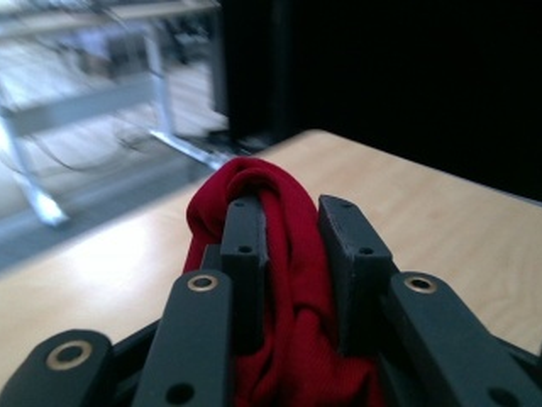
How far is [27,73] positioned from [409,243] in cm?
258.3

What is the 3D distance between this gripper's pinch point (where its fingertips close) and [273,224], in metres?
0.022

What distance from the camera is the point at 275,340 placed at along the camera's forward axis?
77 millimetres

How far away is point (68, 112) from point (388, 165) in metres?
1.602

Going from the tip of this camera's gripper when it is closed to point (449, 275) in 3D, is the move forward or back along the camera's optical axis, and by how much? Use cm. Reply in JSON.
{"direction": "forward", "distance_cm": 26.4}

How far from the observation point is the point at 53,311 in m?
0.342

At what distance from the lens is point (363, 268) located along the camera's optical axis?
7.5 centimetres

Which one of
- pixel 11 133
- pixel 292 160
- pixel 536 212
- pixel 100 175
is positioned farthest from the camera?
pixel 100 175

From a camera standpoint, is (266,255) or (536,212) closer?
(266,255)

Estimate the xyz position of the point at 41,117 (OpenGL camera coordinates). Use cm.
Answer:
(-101.4, 37.8, -158.0)

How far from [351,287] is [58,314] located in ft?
1.155

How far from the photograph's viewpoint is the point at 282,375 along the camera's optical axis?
0.074 meters

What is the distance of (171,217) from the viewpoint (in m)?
0.467

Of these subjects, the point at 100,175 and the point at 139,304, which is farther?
the point at 100,175

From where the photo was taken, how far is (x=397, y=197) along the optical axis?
497 mm

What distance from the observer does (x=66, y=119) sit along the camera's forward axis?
1664mm

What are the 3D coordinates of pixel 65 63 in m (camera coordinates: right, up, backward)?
(-1.324, 0.899, -2.306)

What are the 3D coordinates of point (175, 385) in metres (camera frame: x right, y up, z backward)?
(-0.012, -0.024, -0.047)

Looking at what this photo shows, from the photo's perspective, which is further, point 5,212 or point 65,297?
point 5,212

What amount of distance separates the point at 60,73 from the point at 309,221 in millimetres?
2697

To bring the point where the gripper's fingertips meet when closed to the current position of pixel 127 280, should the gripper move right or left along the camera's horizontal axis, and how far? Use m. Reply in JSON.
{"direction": "left", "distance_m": 0.154}

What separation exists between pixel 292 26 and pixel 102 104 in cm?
100.7

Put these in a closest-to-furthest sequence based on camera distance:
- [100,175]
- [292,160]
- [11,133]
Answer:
[292,160] → [11,133] → [100,175]

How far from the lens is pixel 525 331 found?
0.322m

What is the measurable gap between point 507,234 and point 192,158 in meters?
1.718

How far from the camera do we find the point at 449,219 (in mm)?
455

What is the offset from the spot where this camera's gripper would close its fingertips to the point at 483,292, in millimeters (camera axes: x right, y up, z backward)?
(198, -78, -244)
